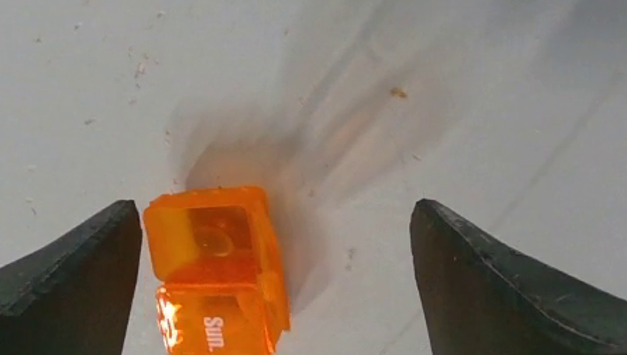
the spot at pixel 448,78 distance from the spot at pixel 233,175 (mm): 80
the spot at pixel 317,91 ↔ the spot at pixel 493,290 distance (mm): 117
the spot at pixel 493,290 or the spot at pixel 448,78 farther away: spot at pixel 448,78
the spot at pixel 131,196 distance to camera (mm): 223
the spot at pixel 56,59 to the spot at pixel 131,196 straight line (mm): 58
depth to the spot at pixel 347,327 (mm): 218
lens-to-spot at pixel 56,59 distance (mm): 214
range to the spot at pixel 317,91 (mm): 198
